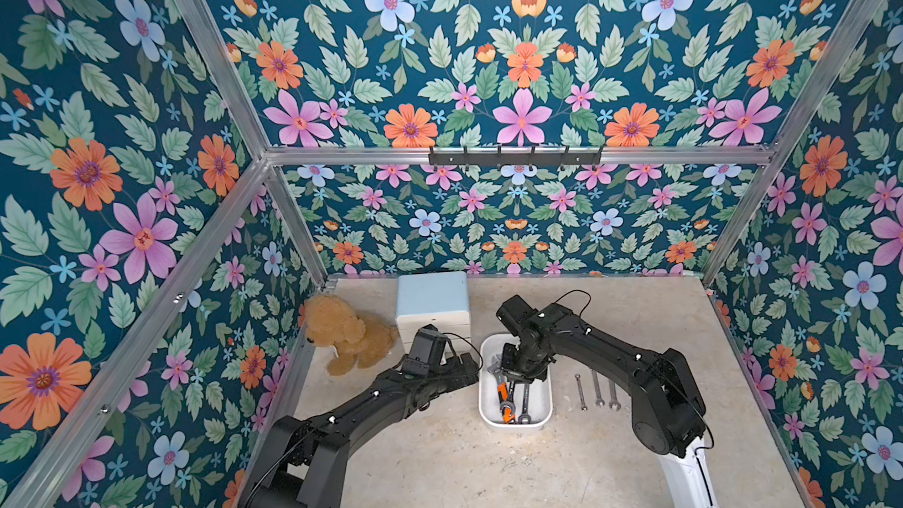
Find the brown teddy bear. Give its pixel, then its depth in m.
(356, 338), 0.922 m
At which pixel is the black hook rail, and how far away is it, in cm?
(533, 158), 94.0 cm
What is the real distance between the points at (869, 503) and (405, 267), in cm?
118.5
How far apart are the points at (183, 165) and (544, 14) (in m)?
0.72
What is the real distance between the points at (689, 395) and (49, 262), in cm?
87.0
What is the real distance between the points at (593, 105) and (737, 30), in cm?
28.4
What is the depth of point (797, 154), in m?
0.91
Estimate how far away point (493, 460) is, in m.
0.88
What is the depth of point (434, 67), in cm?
81.5
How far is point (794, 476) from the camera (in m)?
0.90
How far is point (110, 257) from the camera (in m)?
0.60
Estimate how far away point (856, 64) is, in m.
0.77
